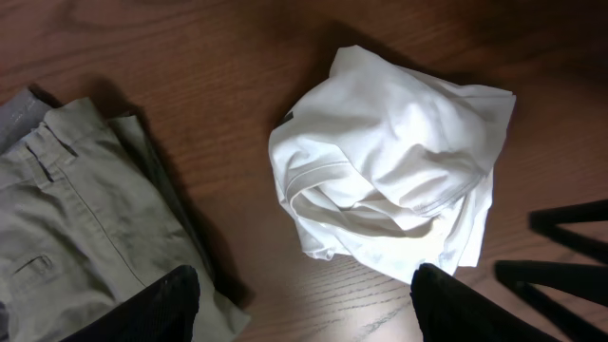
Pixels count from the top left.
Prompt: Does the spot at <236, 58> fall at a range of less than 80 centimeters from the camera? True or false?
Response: true

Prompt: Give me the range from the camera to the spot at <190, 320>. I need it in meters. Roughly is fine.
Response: 0.09

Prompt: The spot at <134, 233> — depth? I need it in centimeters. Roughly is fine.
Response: 28

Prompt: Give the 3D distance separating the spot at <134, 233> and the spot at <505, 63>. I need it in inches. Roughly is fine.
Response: 16

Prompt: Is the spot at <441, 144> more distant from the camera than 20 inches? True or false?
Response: false

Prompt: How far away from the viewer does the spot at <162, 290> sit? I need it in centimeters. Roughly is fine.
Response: 8

